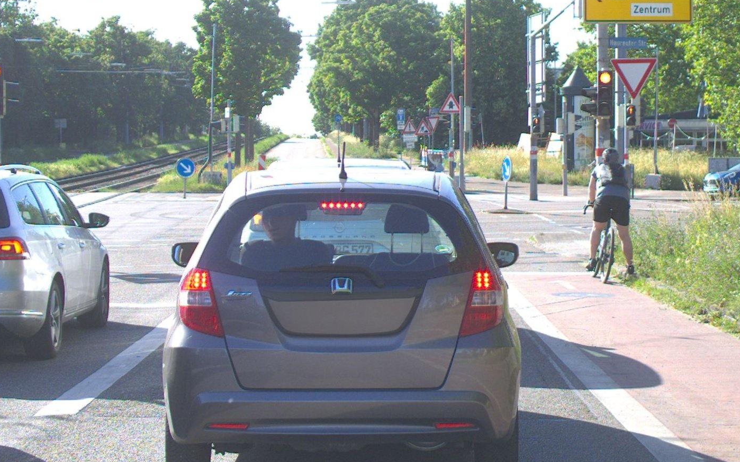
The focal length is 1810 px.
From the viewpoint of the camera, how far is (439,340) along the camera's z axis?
26.7 ft

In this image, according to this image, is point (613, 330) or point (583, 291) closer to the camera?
point (613, 330)

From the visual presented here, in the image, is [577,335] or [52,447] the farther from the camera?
[577,335]

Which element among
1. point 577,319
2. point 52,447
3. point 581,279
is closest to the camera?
point 52,447

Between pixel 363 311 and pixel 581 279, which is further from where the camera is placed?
pixel 581 279

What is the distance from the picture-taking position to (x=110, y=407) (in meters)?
11.4

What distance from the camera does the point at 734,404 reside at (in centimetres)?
1187

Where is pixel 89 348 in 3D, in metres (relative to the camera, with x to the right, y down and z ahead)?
(-2.31, 0.97, 15.05)

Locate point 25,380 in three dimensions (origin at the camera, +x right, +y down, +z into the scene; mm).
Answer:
(-2434, 1047, 12876)

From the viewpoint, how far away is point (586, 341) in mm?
15941

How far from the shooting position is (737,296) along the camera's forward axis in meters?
17.7

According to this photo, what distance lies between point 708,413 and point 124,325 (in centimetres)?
750

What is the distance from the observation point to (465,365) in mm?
8118

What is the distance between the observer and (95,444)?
9.89 metres

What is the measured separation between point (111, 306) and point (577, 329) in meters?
4.29

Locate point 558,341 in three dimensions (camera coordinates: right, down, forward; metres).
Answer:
(1.64, 0.95, 15.77)

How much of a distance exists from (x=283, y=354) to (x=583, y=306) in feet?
38.1

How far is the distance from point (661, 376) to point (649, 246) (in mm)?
11607

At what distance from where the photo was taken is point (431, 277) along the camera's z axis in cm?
959

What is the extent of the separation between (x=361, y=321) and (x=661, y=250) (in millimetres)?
17012

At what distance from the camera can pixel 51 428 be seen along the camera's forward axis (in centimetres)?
1045

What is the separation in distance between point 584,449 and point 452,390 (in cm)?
199

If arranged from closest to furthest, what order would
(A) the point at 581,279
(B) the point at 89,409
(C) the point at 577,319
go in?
(B) the point at 89,409 < (C) the point at 577,319 < (A) the point at 581,279
